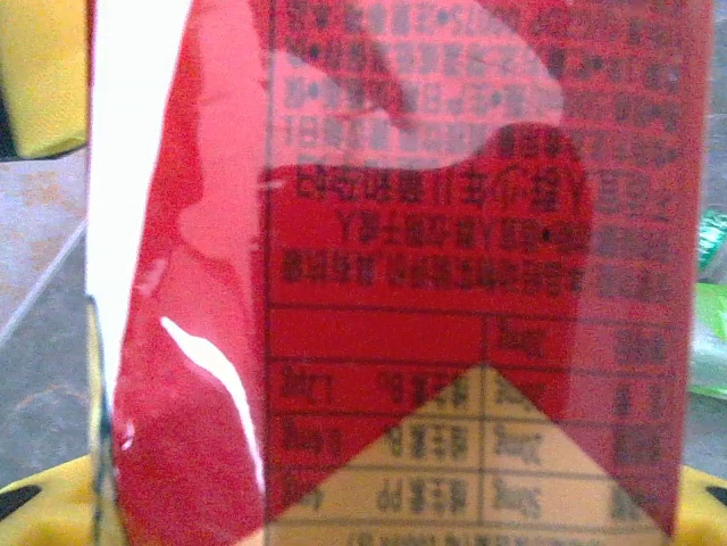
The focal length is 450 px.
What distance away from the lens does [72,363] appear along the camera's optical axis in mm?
482

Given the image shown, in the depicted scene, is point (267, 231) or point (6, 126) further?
point (6, 126)

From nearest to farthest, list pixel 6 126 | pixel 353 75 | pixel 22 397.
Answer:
pixel 353 75 < pixel 6 126 < pixel 22 397

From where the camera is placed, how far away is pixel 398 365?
0.051 meters

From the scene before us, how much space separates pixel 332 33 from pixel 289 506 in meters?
0.055

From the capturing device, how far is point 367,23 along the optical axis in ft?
0.166

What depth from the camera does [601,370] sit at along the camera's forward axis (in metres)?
0.052

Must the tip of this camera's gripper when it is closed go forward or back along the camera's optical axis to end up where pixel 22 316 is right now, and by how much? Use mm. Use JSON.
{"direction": "forward", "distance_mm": 462}

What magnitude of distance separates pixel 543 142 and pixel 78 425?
522 millimetres

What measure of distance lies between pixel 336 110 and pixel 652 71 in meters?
0.038

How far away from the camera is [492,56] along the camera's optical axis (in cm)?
5.1

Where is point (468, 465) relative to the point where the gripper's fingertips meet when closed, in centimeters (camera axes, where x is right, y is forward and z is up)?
(1.1, -4.2, 1.2)

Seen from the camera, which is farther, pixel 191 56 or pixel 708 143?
pixel 708 143

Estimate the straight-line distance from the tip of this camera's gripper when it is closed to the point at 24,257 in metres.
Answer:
0.727

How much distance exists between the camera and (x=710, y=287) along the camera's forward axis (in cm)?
23.6

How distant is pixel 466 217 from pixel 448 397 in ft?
0.068

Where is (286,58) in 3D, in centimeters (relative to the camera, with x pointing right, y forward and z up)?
(-0.9, 5.1, 2.4)

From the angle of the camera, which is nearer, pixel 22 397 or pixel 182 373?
pixel 182 373

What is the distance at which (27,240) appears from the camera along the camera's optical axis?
624mm

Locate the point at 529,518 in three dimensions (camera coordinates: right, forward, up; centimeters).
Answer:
(1.9, 5.2, -2.9)

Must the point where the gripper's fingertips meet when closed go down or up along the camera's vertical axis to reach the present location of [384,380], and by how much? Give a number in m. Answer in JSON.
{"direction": "up", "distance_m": 0.022}

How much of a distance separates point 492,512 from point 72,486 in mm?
57

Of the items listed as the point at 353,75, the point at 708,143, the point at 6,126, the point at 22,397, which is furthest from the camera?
the point at 22,397

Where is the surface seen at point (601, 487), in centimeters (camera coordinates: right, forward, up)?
(2.8, 5.2, -2.6)

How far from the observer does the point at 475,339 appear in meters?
0.051

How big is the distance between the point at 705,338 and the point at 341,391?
0.250 meters

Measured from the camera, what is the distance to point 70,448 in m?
0.428
